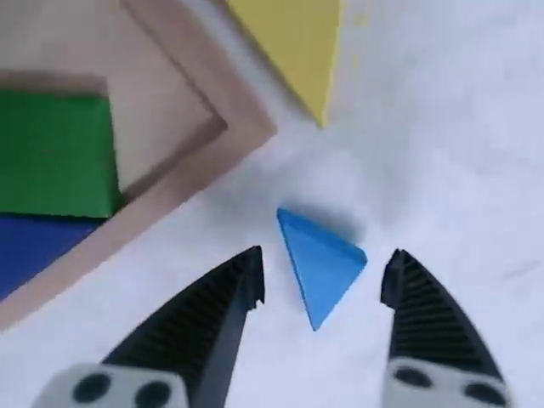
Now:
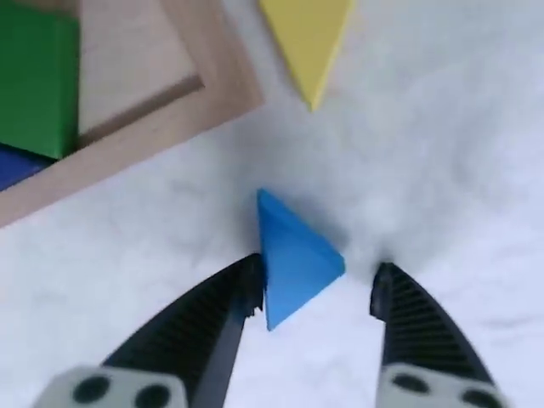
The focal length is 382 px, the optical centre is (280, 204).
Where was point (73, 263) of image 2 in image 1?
[126, 313]
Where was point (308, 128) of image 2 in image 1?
[316, 146]
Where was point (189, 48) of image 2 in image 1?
[208, 100]
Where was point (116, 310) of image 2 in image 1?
hidden
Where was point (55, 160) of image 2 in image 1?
[106, 219]
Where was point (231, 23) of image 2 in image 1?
[238, 74]
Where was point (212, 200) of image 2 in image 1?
[244, 226]
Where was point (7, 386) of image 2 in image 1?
out of view
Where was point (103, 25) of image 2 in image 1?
[130, 97]
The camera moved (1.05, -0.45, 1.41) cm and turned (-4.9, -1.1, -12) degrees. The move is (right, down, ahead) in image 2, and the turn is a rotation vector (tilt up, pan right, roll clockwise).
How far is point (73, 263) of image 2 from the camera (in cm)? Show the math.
Same point in image 1: (126, 313)
Lens distortion: small
Without the rotation = (126, 313) rotated by (4.9, 1.1, 12) degrees = (121, 245)
Disparity in x = 121 − 73 = 48 px
Pixels from centre = 121 − 280 = -159 px
Depth = (focal length × move right − pixels from centre × move ahead) ÷ disparity = (382 × 1.05 − (-159) × 1.41) ÷ 48 = (401.1 − (-224.19)) ÷ 48 = 625.29 ÷ 48 = 13.0 cm
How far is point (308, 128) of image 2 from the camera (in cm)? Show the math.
Same point in image 1: (316, 146)
Lens distortion: small
Without the rotation = (316, 146) rotated by (4.9, 1.1, 12) degrees = (339, 122)
Disparity in x = 339 − 308 = 31 px
Pixels from centre = 339 − 280 = 59 px
Depth = (focal length × move right − pixels from centre × move ahead) ÷ disparity = (382 × 1.05 − 59 × 1.41) ÷ 31 = (401.1 − 83.19) ÷ 31 = 317.91 ÷ 31 = 10.3 cm
